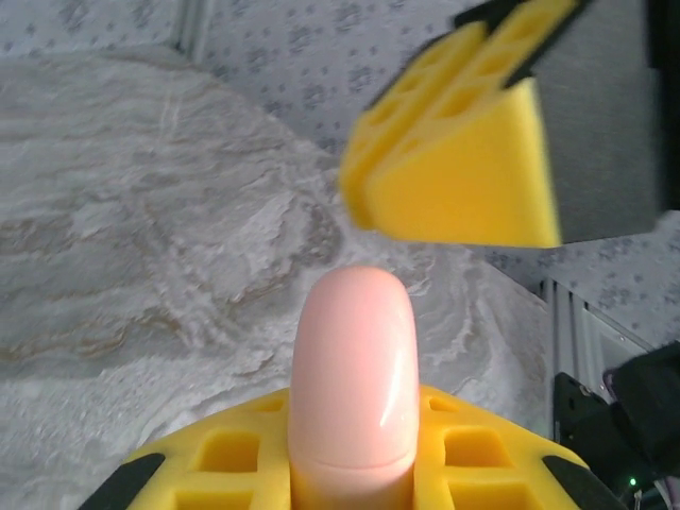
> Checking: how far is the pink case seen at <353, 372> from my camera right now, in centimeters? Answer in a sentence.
The pink case seen at <353, 372> has a depth from the camera of 5.9 centimeters.
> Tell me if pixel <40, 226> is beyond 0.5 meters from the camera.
no
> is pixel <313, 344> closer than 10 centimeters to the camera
yes
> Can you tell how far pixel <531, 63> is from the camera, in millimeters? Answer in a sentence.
Pixel <531, 63> lies at roughly 77 millimeters from the camera.
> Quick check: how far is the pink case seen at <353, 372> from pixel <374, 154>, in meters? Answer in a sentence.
Taking depth into account, the pink case seen at <353, 372> and pixel <374, 154> are 0.059 meters apart.
